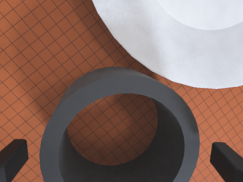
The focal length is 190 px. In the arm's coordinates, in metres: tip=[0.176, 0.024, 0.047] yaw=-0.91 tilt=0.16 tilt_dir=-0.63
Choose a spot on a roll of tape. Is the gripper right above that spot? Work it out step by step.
Roll of tape: at (135, 174)
Where the gripper would land: (109, 118)
Offset right in the image ≈ 0.019 m
Offset up in the image ≈ -0.040 m
Image right, in the arm's axes = (cos(yaw), sin(yaw)) = (cos(-0.91), sin(-0.91)) = (0.614, -0.790)
Image up, in the arm's axes = (-sin(yaw), cos(yaw)) = (0.790, 0.614)
Move = offset right · image right + offset up · image up = 0.019 · (0.614, -0.790) + (-0.040) · (0.790, 0.614) = (-0.020, -0.040) m
Goal = tip + move = (0.176, 0.024) + (-0.020, -0.040) = (0.156, -0.016) m
Length of the move = √((-0.020)² + (-0.040)²) = 0.045 m
Lined up (within 0.02 m)? 0.045 ≥ 0.02, so no
